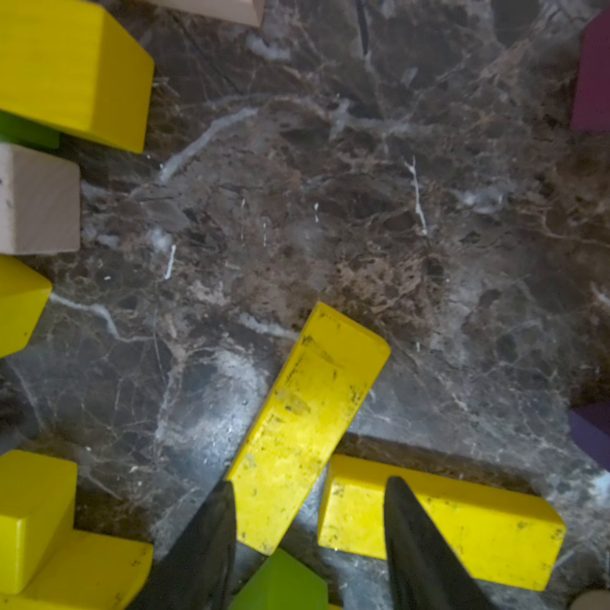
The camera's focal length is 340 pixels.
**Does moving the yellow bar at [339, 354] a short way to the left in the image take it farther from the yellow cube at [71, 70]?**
no

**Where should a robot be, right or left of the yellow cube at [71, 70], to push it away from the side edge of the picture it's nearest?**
left

